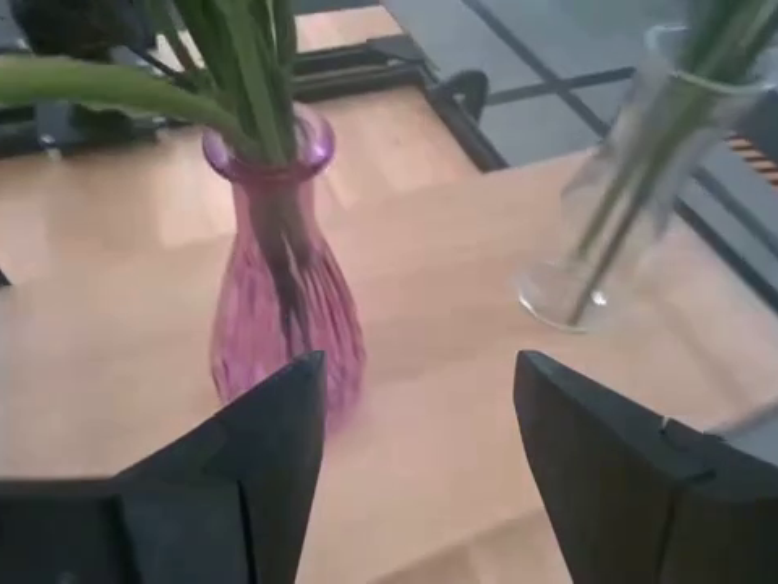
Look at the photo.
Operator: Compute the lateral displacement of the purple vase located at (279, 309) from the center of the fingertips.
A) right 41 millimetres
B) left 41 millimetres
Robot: B) left 41 millimetres
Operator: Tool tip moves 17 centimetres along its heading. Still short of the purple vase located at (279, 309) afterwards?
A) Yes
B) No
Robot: B) No
